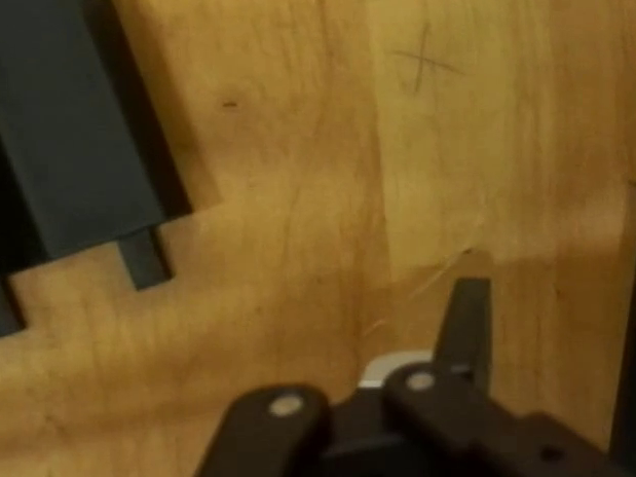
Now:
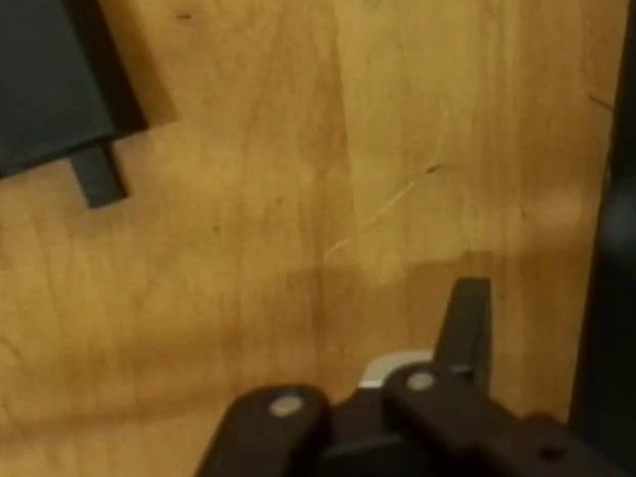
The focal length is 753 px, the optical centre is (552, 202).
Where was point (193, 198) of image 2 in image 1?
[236, 279]
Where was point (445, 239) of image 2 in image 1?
hidden
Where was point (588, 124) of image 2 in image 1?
[622, 205]
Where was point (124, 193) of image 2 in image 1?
[169, 275]
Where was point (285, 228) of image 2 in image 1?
[324, 308]
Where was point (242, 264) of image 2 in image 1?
[283, 343]
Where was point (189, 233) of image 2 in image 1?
[231, 313]
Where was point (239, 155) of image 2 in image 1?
[281, 237]
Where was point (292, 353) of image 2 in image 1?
hidden
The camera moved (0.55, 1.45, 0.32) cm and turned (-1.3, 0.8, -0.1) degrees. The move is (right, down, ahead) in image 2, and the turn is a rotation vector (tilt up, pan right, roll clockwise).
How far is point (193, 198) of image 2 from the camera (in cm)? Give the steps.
Match in image 1: (236, 279)
Lens distortion: small
With the camera's turn undone = (236, 279) rotated by (1.3, -0.8, 0.1) degrees = (224, 262)
Parallax in y = 262 − 198 = 64 px
Pixels from centre = 262 − 202 = 60 px
Depth = (focal length × move down − pixels from centre × move ahead) / parallax = (753 × 1.45 − 60 × 0.32) / 64 = (1091.85 − 19.2) / 64 = 1072.65 / 64 = 16.8 cm
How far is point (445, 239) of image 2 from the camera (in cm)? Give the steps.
Match in image 1: hidden, so can't triangulate
Depth ≈ 17.2 cm
